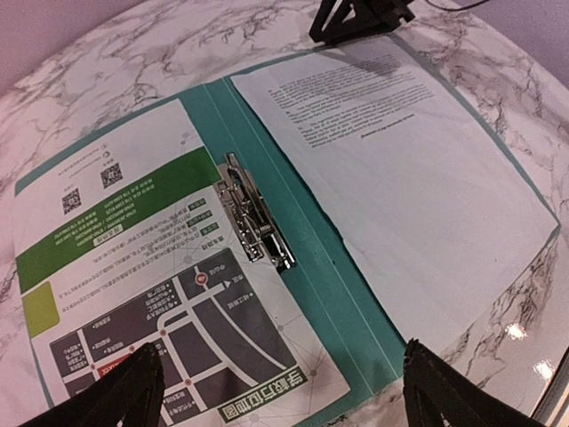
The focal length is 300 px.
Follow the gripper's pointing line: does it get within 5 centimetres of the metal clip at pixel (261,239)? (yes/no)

yes

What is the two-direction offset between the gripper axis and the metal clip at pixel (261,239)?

left by 1.5 centimetres and down by 2.3 centimetres

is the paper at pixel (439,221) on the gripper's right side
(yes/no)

yes

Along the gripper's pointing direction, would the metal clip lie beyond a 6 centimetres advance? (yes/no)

yes

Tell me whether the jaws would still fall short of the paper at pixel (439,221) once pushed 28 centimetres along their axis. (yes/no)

no

